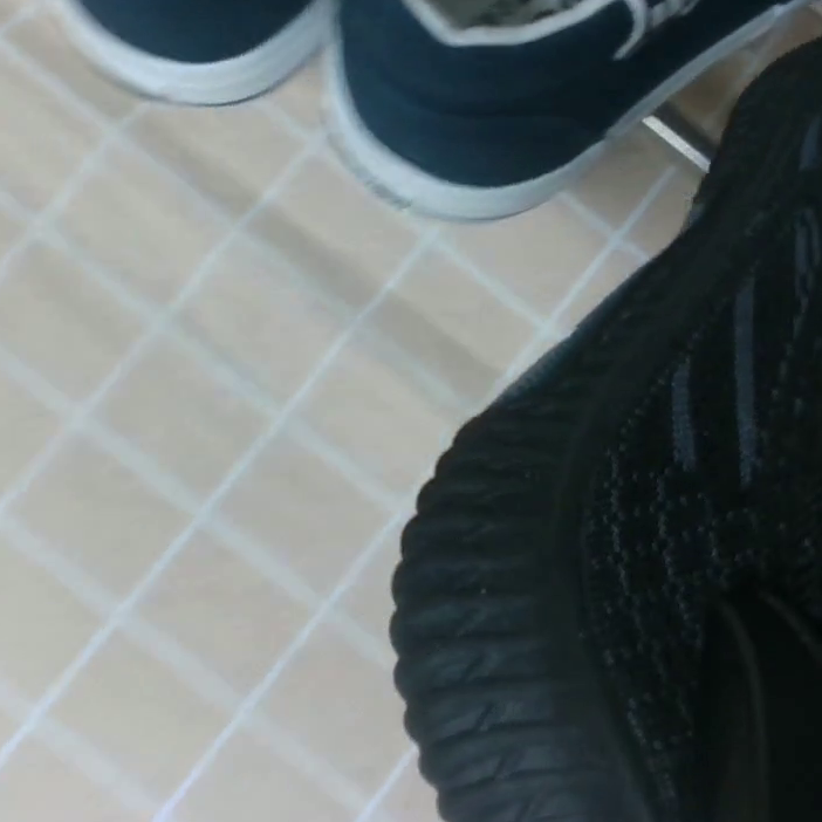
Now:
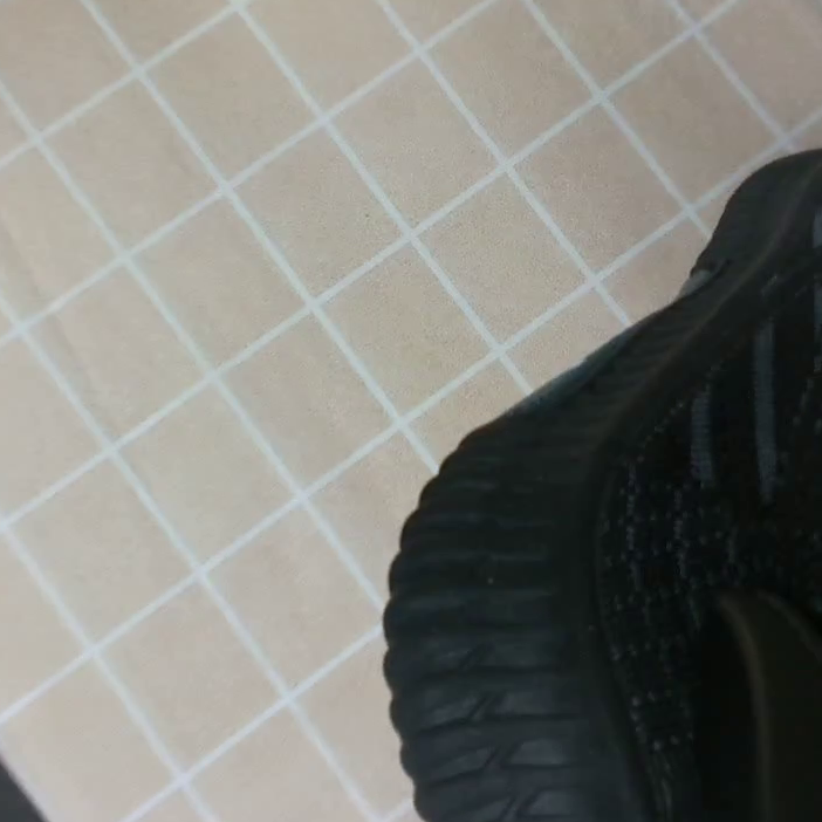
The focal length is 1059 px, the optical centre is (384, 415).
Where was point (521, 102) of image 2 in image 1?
[116, 553]
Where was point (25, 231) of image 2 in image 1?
out of view
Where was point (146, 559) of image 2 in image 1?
out of view
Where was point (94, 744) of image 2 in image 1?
out of view
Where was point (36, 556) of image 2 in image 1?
out of view
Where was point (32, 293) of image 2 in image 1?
out of view
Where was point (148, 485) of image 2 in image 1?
out of view
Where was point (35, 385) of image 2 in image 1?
out of view
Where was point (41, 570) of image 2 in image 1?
out of view
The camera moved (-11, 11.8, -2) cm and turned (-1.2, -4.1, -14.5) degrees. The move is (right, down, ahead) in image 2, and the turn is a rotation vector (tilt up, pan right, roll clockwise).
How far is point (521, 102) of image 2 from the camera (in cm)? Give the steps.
In image 1: (116, 553)
Lens distortion: small
Corrected for the turn = (116, 553) rotated by (1.2, 4.1, 14.5) degrees = (172, 468)
Shift in y = 468 − 102 = 366 px
Pixels from centre = 468 − 415 = 53 px
Depth = (focal length × move down − pixels from centre × move ahead) / shift = (1059 × 11.8 − 53 × (-2)) / 366 = (12496.2 − (-106)) / 366 = 12602.2 / 366 = 34.4 cm
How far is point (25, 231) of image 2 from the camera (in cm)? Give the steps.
In image 1: out of view, so can't triangulate
Depth ≈ 33.7 cm
